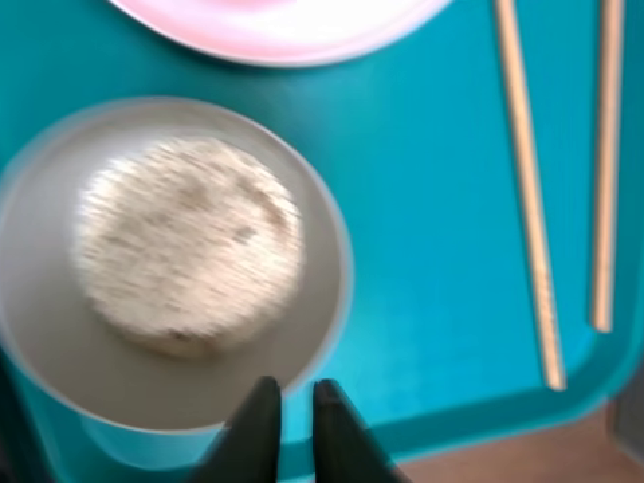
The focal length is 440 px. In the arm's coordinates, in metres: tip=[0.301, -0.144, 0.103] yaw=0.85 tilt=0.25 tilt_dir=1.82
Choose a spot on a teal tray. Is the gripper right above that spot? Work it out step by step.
Teal tray: pixel (391, 118)
Spot straight below the gripper: (263, 270)
Gap right in the picture ≈ 0.057 m
Gap up in the picture ≈ 0.062 m
Picture right, in the arm's axes = (cos(yaw), sin(yaw)) = (cos(0.85), sin(0.85)) = (0.660, 0.751)
Picture up, in the arm's axes = (-sin(yaw), cos(yaw)) = (-0.751, 0.660)
Move = gap right × picture right + gap up × picture up = 0.057 × (0.660, 0.751) + 0.062 × (-0.751, 0.660) = (-0.009, 0.084) m
Target = tip + move = (0.301, -0.144) + (-0.009, 0.084) = (0.292, -0.060) m
Length of the move = √((-0.009)² + 0.084²) = 0.084 m
Lined up (within 0.02 m)? 0.084 ≥ 0.02, so no
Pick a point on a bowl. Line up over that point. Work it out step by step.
Bowl: pixel (145, 391)
Spot straight below the gripper: (263, 270)
Gap right in the picture ≈ -0.049 m
Gap up in the picture ≈ -0.044 m
Picture right, in the arm's axes = (cos(yaw), sin(yaw)) = (cos(0.85), sin(0.85)) = (0.660, 0.751)
Picture up, in the arm's axes = (-sin(yaw), cos(yaw)) = (-0.751, 0.660)
Move = gap right × picture right + gap up × picture up = -0.049 × (0.660, 0.751) + (-0.044) × (-0.751, 0.660) = (0.001, -0.066) m
Target = tip + move = (0.301, -0.144) + (0.001, -0.066) = (0.302, -0.210) m
Length of the move = √(0.001² + (-0.066)²) = 0.066 m
Lined up before moving (within 0.02 m)? 0.066 ≥ 0.02, so no
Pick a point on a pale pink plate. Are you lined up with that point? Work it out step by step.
Pale pink plate: pixel (262, 32)
Spot straight below the gripper: (263, 270)
Gap right in the picture ≈ 0.000 m
Gap up in the picture ≈ 0.093 m
Picture right, in the arm's axes = (cos(yaw), sin(yaw)) = (cos(0.85), sin(0.85)) = (0.660, 0.751)
Picture up, in the arm's axes = (-sin(yaw), cos(yaw)) = (-0.751, 0.660)
Move = gap right × picture right + gap up × picture up = 0.000 × (0.660, 0.751) + 0.093 × (-0.751, 0.660) = (-0.070, 0.061) m
Target = tip + move = (0.301, -0.144) + (-0.070, 0.061) = (0.231, -0.083) m
Length of the move = √((-0.070)² + 0.061²) = 0.093 m
Lined up (within 0.02 m)? 0.093 ≥ 0.02, so no
